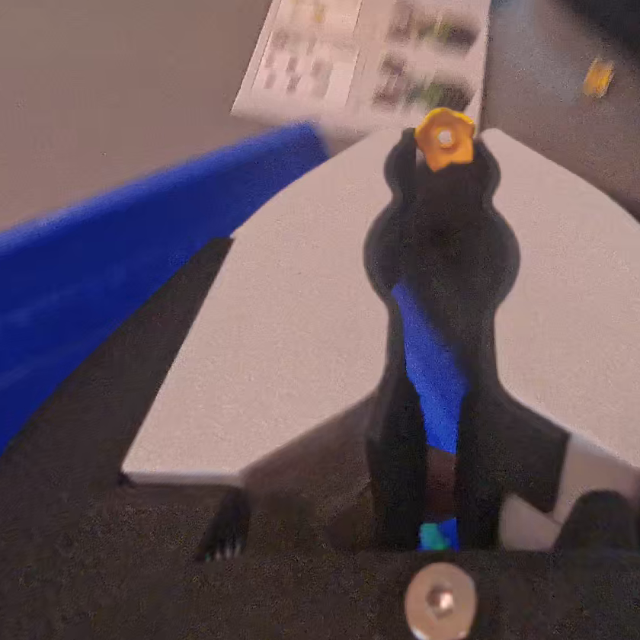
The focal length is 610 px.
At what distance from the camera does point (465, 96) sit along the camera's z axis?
11.53 inches

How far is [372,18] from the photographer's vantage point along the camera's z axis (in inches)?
12.27

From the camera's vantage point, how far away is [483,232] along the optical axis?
252 mm

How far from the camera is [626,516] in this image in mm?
59

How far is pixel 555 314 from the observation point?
0.078 meters

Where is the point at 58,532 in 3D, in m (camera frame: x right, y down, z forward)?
(-0.023, 0.018, 0.071)

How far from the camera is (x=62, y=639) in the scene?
6.3 centimetres

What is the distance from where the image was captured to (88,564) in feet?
0.222

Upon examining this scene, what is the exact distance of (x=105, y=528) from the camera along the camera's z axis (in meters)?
0.070

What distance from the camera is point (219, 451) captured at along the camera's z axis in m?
0.073
